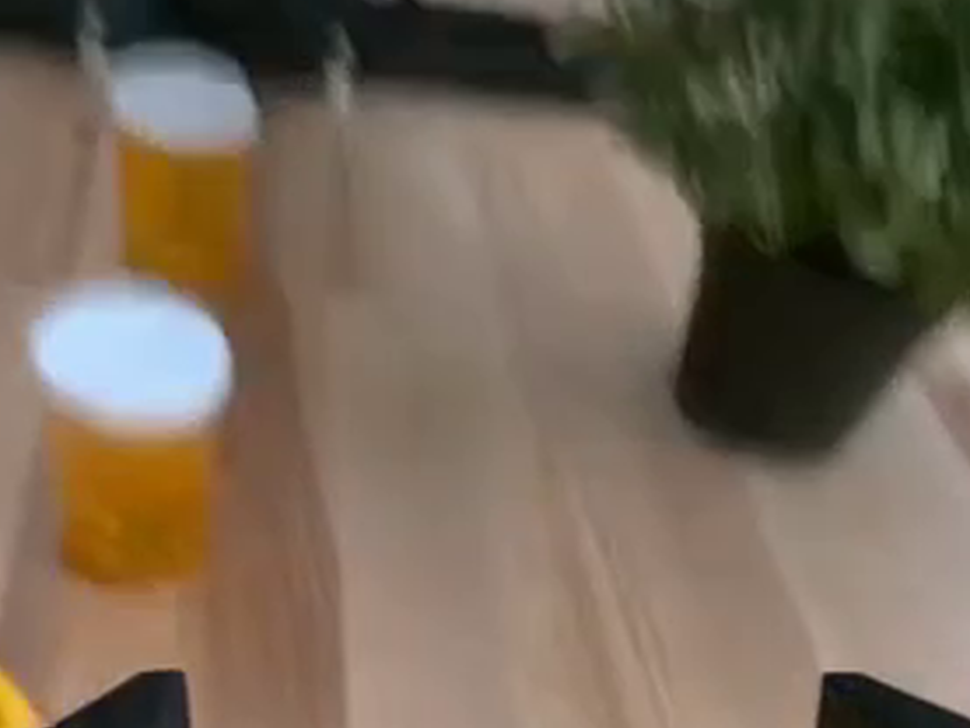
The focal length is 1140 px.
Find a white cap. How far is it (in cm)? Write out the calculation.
Pixel: (124, 341)
Edges: (33, 357), (229, 357)
Size in pixels = 229 − 33 = 196 px
Physical size ≈ 4.4 cm
Distance = focal length × physical size ÷ size in pixels = 1140 × 4.4 ÷ 196 = 25.6 cm
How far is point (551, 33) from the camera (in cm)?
57.1
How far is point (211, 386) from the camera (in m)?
0.26
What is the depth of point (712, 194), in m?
0.29
